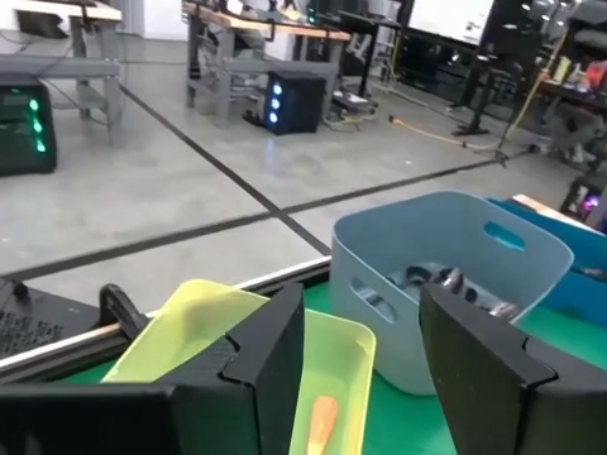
hand move to the yellow bin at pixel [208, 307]: 4.9 in left, 5.9 in down, 9.8 in forward
Cam view up-or-down from the gripper axis for the orange-handled spoon: Down
the orange-handled spoon horizontal side vs hand: Left
camera range to the orange-handled spoon: 14.3 in
